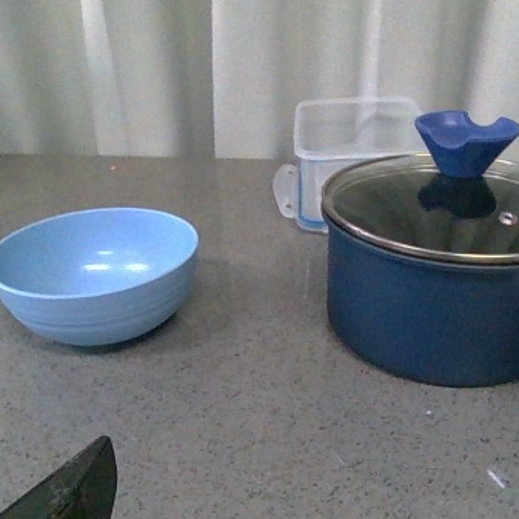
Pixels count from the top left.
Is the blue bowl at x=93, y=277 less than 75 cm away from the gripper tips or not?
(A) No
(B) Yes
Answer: B
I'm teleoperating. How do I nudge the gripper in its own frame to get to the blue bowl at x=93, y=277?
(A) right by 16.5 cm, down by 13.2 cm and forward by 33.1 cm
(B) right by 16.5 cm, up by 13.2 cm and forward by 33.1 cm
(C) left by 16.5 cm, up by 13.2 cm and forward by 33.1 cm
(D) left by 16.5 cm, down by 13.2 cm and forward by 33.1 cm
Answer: D
